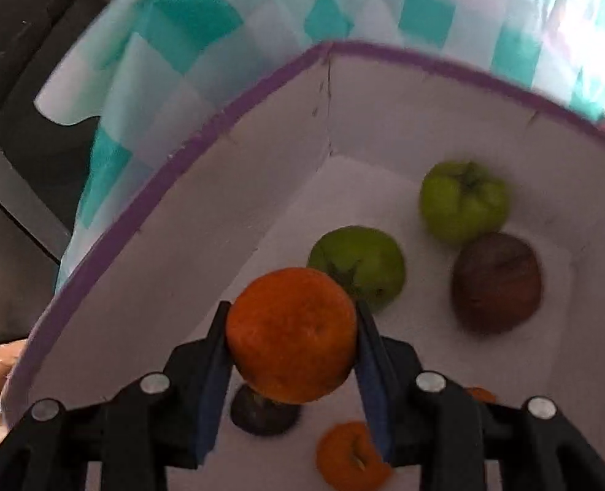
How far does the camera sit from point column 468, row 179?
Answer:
23.6 cm
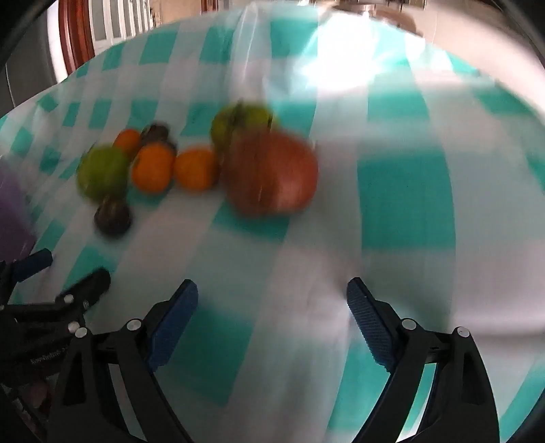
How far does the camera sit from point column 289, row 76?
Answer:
18.6 cm
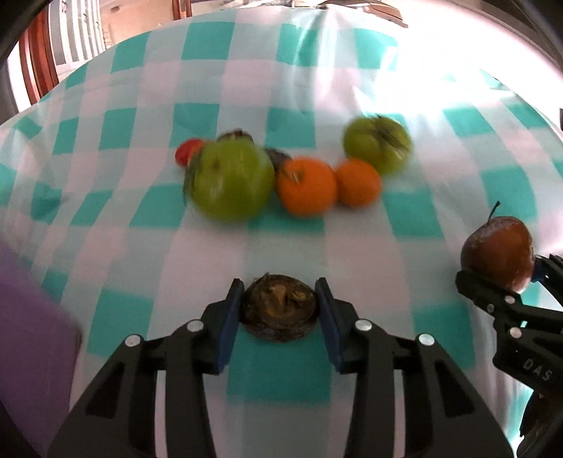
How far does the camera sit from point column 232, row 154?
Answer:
12.2 cm
